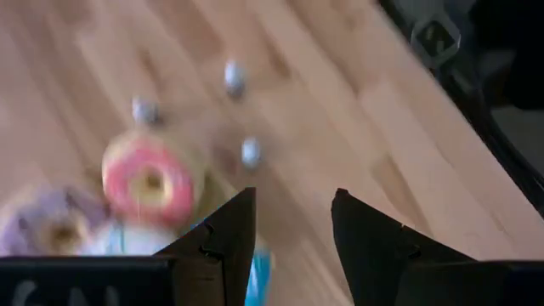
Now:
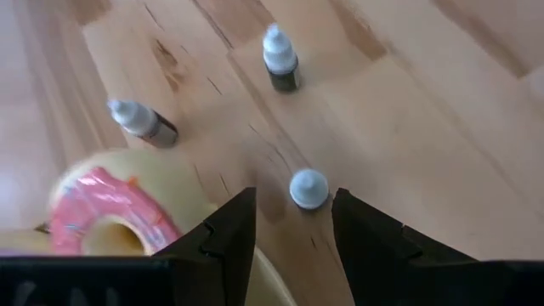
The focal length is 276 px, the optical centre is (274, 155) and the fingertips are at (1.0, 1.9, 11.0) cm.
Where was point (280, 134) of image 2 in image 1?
[232, 124]
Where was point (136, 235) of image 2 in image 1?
[161, 182]
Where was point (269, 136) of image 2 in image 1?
[226, 125]
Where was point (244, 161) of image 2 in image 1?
[211, 139]
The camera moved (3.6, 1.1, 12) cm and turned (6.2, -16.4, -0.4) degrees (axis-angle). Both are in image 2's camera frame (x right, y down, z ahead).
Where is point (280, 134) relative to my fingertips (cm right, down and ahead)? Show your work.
In image 1: (232, 124)
Lens distortion: small
Without the rotation = (232, 124) rotated by (-6.2, 16.4, 0.4) degrees = (312, 154)
Shift in x = 312 - 280 = 32 px
Pixels from centre = 312 - 274 = 38 px
Depth = (focal length × move right - pixels from centre × move ahead) / shift = (276 × 3.6 - 38 × 12) / 32 = (993.6 - 456) / 32 = 537.6 / 32 = 16.8 cm
Right of the camera = (x - centre x) × depth / focal length = (280 - 274) × 16.8 / 276 = 0.4 cm
Down from the camera = (y - centre y) × depth / focal length = (134 - 155) × 16.8 / 276 = -1.3 cm
From the fingertips = (right, down, depth) - fingertips = (0.4, -1.3, 16.8) - (1.0, 1.9, 11.0) = (-0.6, -3.2, 5.8) cm
Would the fingertips close on that exact spot? no
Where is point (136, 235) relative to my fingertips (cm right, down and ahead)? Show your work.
In image 1: (161, 182)
Lens distortion: small
Without the rotation = (161, 182) rotated by (-6.2, 16.4, 0.4) degrees = (244, 209)
Shift in x = 244 - 136 = 108 px
Pixels from centre = 244 - 274 = -30 px
Depth = (focal length × move right - pixels from centre × move ahead) / shift = (276 × 3.6 - (-30) × 12) / 108 = (993.6 - (-360)) / 108 = 1353.6 / 108 = 12.5 cm
Right of the camera = (x - centre x) × depth / focal length = (136 - 274) × 12.5 / 276 = -6.2 cm
Down from the camera = (y - centre y) × depth / focal length = (235 - 155) × 12.5 / 276 = 3.6 cm
From the fingertips = (right, down, depth) - fingertips = (-6.2, 3.6, 12.5) - (1.0, 1.9, 11.0) = (-7.2, 1.7, 1.5) cm
Would the fingertips close on that exact spot? no
